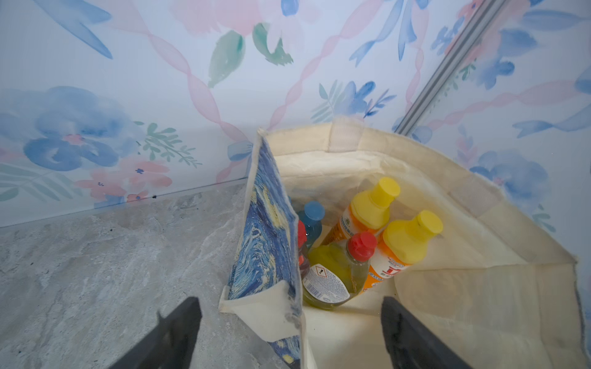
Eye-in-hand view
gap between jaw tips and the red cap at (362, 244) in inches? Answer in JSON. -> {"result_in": 6.6}
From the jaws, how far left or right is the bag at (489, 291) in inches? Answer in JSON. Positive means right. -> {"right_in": 9.6}
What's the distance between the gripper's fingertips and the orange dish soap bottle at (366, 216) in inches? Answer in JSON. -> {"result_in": 8.0}
